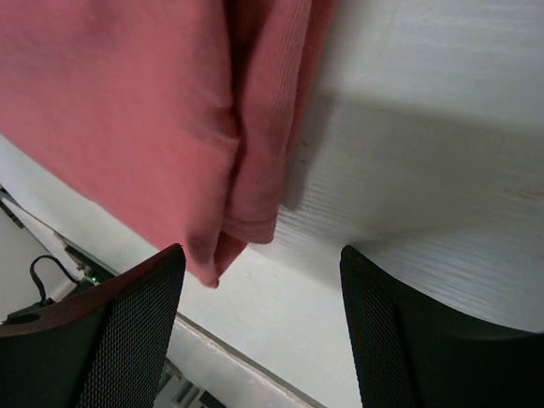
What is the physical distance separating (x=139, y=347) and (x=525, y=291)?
0.111m

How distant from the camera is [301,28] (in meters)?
0.080

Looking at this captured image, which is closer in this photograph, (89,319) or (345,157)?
(89,319)

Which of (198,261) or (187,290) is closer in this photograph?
(198,261)

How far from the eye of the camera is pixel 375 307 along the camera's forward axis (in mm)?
95

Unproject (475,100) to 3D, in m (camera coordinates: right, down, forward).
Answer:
(0.044, -0.022, 0.078)

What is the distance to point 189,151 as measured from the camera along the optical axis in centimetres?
12.5

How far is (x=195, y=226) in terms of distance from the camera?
0.148 m

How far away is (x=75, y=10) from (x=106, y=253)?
39.2 cm

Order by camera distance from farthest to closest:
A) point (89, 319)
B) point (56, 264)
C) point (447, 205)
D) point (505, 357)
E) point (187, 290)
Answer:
1. point (56, 264)
2. point (187, 290)
3. point (447, 205)
4. point (89, 319)
5. point (505, 357)

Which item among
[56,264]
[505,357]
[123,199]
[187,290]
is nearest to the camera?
[505,357]

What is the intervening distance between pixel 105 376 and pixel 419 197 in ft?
0.302

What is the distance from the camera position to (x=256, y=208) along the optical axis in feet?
0.422

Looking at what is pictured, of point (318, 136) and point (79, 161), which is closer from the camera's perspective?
point (318, 136)

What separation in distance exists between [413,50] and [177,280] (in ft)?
0.349

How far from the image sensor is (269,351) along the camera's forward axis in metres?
0.317

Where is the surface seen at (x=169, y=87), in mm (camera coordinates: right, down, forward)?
(-31, -35, 112)

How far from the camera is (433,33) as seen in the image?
0.243ft

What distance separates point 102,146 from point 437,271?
0.487ft

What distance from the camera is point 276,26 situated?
81 millimetres

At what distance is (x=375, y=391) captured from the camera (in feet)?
0.310

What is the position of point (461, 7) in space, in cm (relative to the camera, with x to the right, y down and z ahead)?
(3.6, -3.7, 6.8)

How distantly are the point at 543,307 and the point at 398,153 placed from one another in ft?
0.207
